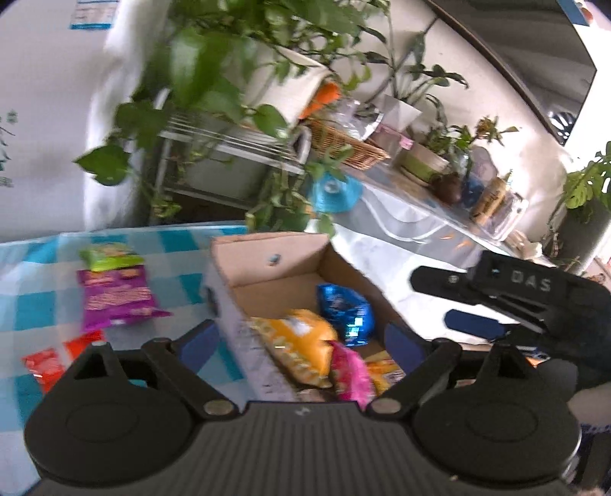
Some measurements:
Query: The spot at pixel (367, 48) or the spot at pixel (120, 284), which one's closer?
A. the spot at pixel (120, 284) B. the spot at pixel (367, 48)
Result: A.
Query: Tell which is farther away: the spot at pixel (485, 205) or the spot at pixel (277, 136).
A. the spot at pixel (485, 205) B. the spot at pixel (277, 136)
Result: A.
Query: The spot at pixel (120, 284) from the spot at pixel (485, 205), distance?
A. 1.28m B. 0.91m C. 0.64m
Result: B.
Query: is the spot at pixel (426, 196) further away than 1m from cam
A. No B. Yes
Result: A.
Query: Estimate the distance between the camera and the spot at pixel (211, 69).
A. 0.42m B. 0.22m C. 0.81m
Result: B.
Query: How far is the spot at pixel (459, 131) from where the picture was taken?
A. 0.35m B. 0.18m C. 0.68m
Result: C.
